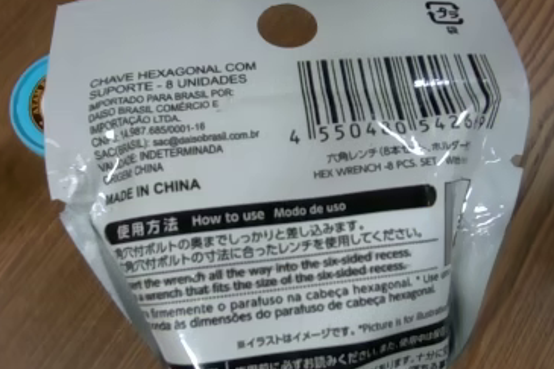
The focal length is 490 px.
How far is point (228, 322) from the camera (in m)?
0.066
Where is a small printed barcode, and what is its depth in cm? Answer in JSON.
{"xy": [406, 88], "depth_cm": 7.3}
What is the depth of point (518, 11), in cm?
35.0
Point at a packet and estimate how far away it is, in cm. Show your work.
Location: (284, 179)
Edges: (72, 235), (501, 235)
Span in pixels = 501 − 72 = 429 px
Real span ≈ 6.3 cm
Distance = focal length × real span ÷ span in pixels = 490 × 6.3 ÷ 429 = 7.2 cm
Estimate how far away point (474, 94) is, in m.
0.075
